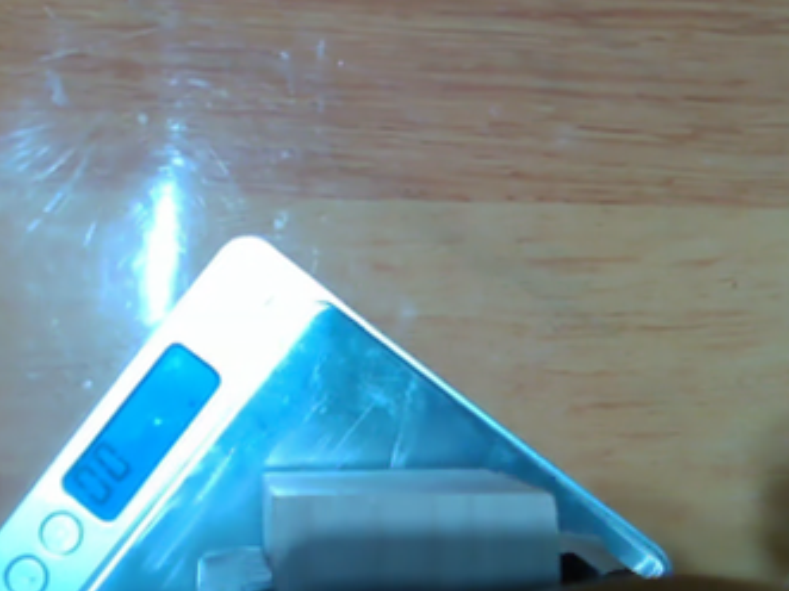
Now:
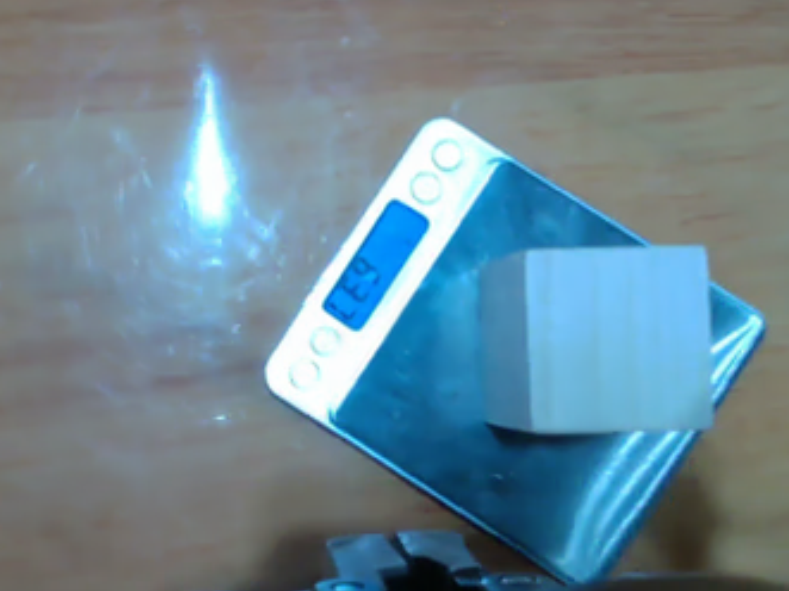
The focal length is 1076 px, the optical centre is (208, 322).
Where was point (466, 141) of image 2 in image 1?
[281, 273]
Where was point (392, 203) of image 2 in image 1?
[173, 347]
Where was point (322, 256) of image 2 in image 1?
[80, 407]
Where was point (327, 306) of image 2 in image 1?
[70, 483]
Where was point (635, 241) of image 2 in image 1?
[498, 433]
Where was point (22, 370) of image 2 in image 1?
out of view
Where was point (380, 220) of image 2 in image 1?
[154, 369]
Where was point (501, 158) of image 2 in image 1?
[326, 301]
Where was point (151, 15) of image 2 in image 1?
out of view
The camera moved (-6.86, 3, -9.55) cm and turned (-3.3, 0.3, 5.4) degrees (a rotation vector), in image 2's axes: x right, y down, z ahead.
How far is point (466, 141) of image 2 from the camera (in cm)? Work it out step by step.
Match in image 1: (281, 273)
Lens distortion: small
Corrected for the turn = (281, 273) rotated by (3.3, -0.3, -5.4) degrees = (268, 204)
Parallax in x = 268 - 466 = -198 px
Pixels from centre = 268 - 208 = 60 px
Depth = (focal length × move right - pixels from centre × move ahead) / parallax = (1076 × (-6.86) - 60 × (-9.55)) / (-198) = (-7381.36 - (-573)) / (-198) = -6808.36 / (-198) = 34.4 cm
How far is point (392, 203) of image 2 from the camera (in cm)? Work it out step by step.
Match in image 1: (173, 347)
Lens distortion: small
Corrected for the turn = (173, 347) rotated by (3.3, -0.3, -5.4) degrees = (167, 289)
Parallax in x = 167 - 392 = -225 px
Pixels from centre = 167 - 208 = -41 px
Depth = (focal length × move right - pixels from centre × move ahead) / parallax = (1076 × (-6.86) - (-41) × (-9.55)) / (-225) = (-7381.36 - 391.55) / (-225) = -7772.91 / (-225) = 34.5 cm
